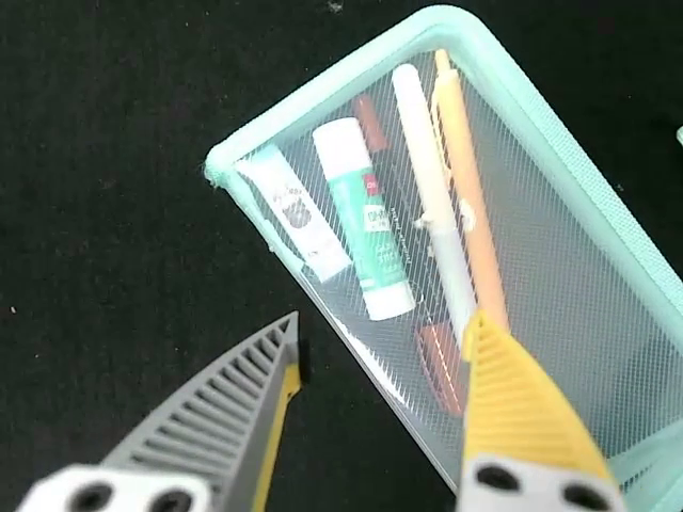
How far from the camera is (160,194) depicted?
20.8 cm

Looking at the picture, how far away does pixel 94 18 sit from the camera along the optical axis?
0.691 ft

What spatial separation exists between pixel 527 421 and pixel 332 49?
0.581 feet

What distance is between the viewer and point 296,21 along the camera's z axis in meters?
0.210

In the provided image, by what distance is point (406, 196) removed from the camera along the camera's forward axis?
173 millimetres

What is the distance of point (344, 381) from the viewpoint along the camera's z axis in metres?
0.208

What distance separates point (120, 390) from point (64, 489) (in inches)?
6.12

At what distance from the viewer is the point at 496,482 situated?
65 millimetres

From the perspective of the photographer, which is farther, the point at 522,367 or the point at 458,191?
the point at 458,191

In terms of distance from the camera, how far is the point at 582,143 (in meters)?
0.203

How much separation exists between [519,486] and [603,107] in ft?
0.647

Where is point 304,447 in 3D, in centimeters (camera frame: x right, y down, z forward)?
(-1.1, 8.5, 20.8)

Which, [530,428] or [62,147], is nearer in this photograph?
[530,428]

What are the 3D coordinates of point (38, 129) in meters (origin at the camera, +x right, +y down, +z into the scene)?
(-0.125, -0.051, 0.210)

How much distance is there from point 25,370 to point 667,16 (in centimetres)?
31.7

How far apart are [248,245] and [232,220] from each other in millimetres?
13

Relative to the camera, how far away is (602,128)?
0.210 m

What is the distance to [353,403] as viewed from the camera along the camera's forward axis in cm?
20.8

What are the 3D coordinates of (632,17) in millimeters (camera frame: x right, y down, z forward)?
(131, -101, 210)

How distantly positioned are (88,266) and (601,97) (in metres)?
0.231
